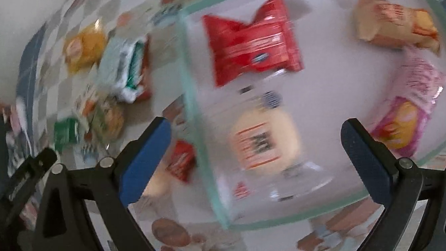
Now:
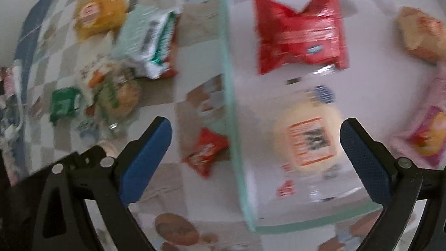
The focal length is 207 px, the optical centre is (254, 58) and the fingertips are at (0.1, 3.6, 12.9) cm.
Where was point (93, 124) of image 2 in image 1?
[91, 147]
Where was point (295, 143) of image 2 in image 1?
[242, 148]
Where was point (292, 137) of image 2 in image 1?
[240, 143]
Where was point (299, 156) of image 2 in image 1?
[246, 160]
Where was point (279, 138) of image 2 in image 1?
[231, 145]
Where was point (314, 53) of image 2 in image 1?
[261, 61]
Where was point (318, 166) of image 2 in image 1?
[270, 168]
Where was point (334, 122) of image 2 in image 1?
[281, 125]
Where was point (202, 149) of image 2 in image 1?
[177, 159]
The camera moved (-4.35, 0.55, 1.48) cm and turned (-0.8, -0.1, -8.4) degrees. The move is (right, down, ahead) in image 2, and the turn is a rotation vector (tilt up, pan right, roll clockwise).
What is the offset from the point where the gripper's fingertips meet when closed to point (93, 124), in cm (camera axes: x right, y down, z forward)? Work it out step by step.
In image 1: (91, 147)
Lens distortion: too large to triangulate
Depth by eye ~ 20.0 cm
Right of the camera ~ -21.2 cm
Down from the camera ~ 8.7 cm
Offset = (right, down, depth) - fingertips = (-21.2, 8.7, 20.0) - (0.1, 3.6, 12.9) = (-21.3, 5.1, 7.1) cm
Would the fingertips close on that exact spot? no
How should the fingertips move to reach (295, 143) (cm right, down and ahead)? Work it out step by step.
In image 1: (242, 148)
Lens distortion: small
Without the rotation = (242, 148) rotated by (0.8, 0.1, 8.4) degrees = (230, 142)
Shift in x = 230 - 295 = -65 px
Pixels from centre = 230 - 254 = -24 px
Depth = (focal length * move right - pixels from centre * move ahead) / shift = (207 * (-4.35) - (-24) * 1.48) / (-65) = (-900.45 - (-35.52)) / (-65) = -864.93 / (-65) = 13.3 cm
Right of the camera ~ 2.9 cm
Down from the camera ~ 5.9 cm
Offset = (right, down, depth) - fingertips = (2.9, 5.9, 13.3) - (0.1, 3.6, 12.9) = (2.8, 2.3, 0.4) cm
Would the fingertips close on that exact spot? no
